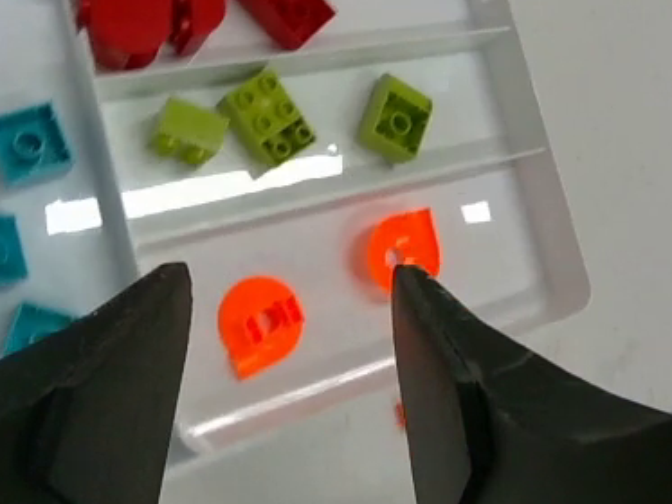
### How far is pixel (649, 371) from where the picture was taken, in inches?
20 inches

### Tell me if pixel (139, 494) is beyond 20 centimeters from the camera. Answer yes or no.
no

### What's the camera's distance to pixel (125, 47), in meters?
0.33 meters

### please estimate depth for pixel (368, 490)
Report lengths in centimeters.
40 centimeters

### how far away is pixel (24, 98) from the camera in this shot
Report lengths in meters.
0.34 meters

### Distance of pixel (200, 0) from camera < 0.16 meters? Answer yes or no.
no

